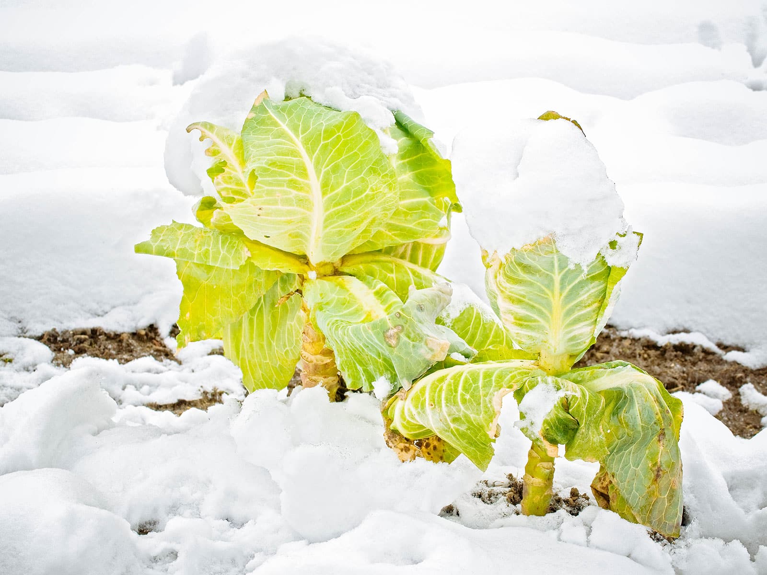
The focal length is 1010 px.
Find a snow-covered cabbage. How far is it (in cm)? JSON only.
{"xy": [548, 379], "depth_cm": 97.9}
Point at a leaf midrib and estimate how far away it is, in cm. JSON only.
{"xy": [312, 190], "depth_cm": 112.9}
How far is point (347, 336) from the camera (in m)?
1.071
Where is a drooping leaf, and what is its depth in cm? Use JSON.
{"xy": [622, 439], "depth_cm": 98.5}
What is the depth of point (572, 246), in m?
0.922
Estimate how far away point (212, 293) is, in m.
1.253
